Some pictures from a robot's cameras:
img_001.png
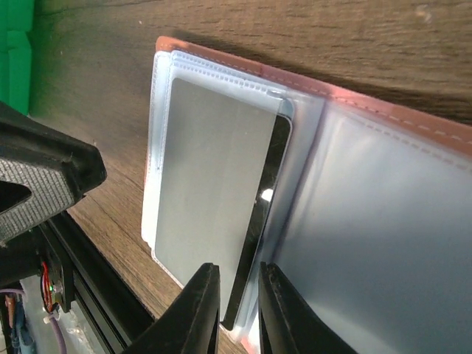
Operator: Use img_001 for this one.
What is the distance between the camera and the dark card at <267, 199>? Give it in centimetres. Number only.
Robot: 8.5
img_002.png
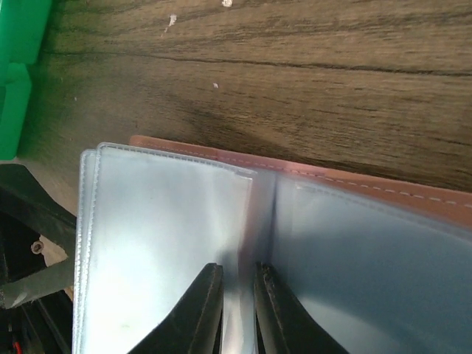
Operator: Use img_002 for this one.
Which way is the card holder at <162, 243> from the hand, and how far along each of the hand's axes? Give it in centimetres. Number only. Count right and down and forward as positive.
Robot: (-3.0, -0.1, 1.7)
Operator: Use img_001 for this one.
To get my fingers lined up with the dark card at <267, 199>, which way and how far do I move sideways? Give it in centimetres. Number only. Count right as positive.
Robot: 0.8
